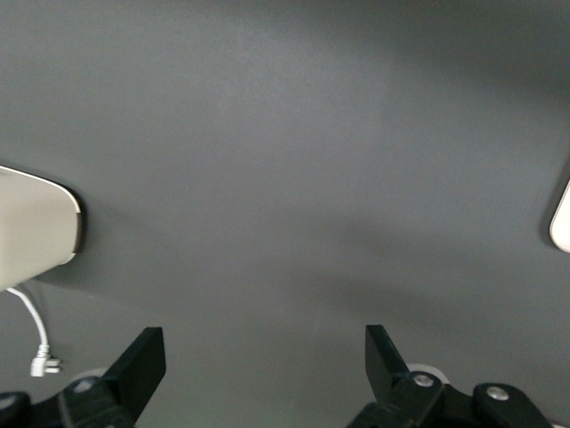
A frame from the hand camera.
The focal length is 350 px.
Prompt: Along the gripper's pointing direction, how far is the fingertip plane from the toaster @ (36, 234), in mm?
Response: 293 millimetres.

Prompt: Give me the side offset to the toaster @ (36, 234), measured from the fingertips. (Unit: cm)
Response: Left: 32.5 centimetres.

